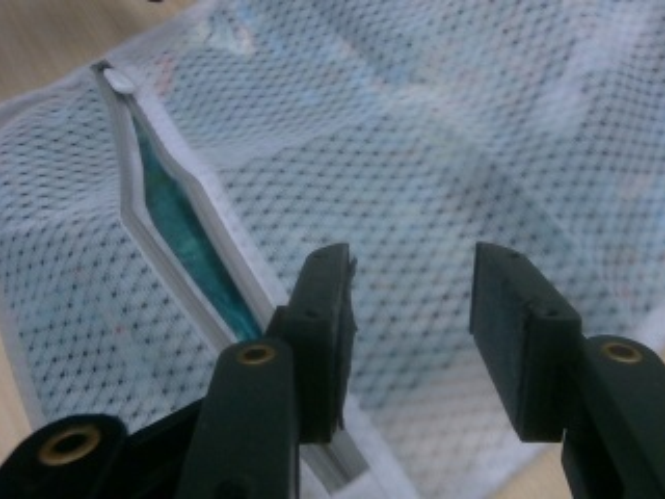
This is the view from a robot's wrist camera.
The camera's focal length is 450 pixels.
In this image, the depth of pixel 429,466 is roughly 6.1 in.
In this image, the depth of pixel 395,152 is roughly 8.0 in.
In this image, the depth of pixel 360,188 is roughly 7.9 in.
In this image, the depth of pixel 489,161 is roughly 7.7 in.
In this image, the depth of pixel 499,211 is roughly 7.3 in.
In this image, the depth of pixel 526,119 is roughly 7.8 in.
